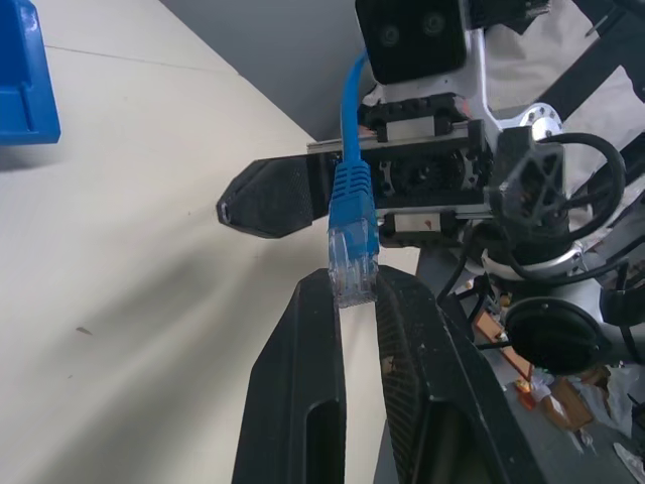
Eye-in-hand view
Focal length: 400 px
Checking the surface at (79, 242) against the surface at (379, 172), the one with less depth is the surface at (379, 172).
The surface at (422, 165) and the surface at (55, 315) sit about 0.179 meters from each other.
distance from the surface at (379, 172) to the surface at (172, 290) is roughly 0.151 meters
